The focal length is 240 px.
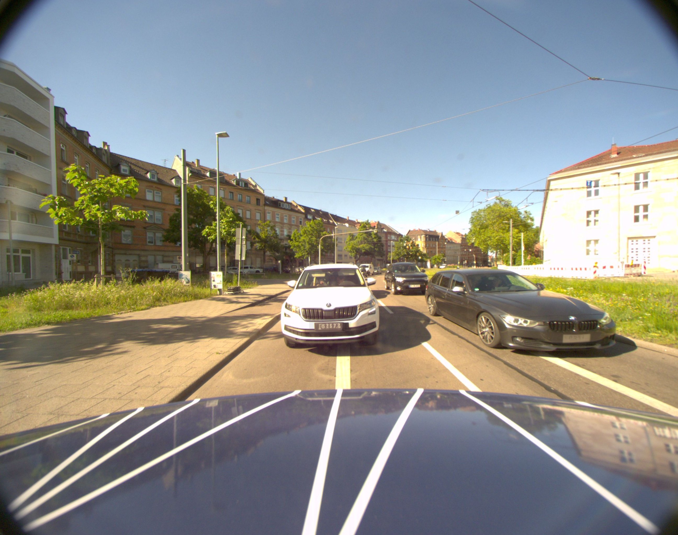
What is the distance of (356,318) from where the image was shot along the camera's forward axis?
4134 millimetres

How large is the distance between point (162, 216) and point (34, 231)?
2008cm

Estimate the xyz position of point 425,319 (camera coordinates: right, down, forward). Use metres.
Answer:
(2.63, 1.50, 7.32)

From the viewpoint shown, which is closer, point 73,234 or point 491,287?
point 491,287

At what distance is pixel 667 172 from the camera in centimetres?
2485

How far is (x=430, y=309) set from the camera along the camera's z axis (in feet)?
23.5

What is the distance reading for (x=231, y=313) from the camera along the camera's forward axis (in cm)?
870

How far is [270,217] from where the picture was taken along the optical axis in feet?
190

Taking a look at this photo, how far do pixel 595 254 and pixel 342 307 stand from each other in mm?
39395

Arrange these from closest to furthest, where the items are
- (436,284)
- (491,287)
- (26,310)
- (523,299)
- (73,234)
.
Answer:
(523,299), (491,287), (436,284), (26,310), (73,234)

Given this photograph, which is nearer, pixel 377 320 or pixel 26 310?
pixel 377 320

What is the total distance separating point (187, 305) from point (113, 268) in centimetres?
3769

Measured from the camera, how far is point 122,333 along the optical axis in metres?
5.77

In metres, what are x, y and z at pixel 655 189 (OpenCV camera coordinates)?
(33.58, -8.57, 25.38)

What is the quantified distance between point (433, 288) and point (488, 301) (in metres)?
2.44

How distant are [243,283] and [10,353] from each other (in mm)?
14301

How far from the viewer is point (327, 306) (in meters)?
4.17

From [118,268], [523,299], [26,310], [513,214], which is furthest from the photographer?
[513,214]

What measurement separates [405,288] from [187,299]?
10136mm

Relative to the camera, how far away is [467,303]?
5036 millimetres

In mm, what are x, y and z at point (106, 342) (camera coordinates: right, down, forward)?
(-4975, 1546, 5055)

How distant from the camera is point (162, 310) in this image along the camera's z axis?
28.1 feet

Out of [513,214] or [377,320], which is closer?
[377,320]
